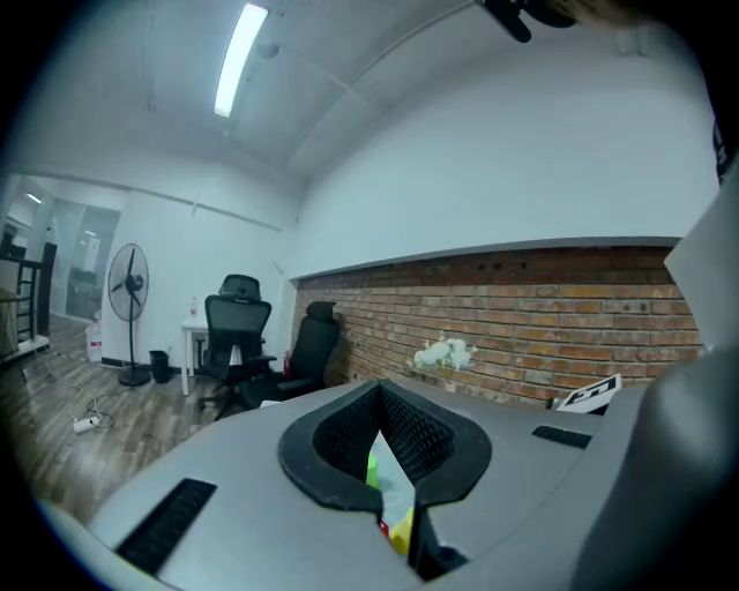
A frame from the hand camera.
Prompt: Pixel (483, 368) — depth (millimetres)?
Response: About 683mm from the camera.

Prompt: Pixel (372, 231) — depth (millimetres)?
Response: Pixel (372, 231) sits about 1156mm away.

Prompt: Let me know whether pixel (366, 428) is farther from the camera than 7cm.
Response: Yes

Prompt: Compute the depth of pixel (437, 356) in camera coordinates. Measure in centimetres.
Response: Pixel (437, 356) sits about 53.7cm away.

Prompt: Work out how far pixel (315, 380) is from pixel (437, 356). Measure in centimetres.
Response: I get 97.4cm.

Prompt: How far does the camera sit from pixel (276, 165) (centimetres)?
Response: 216.7cm from the camera.

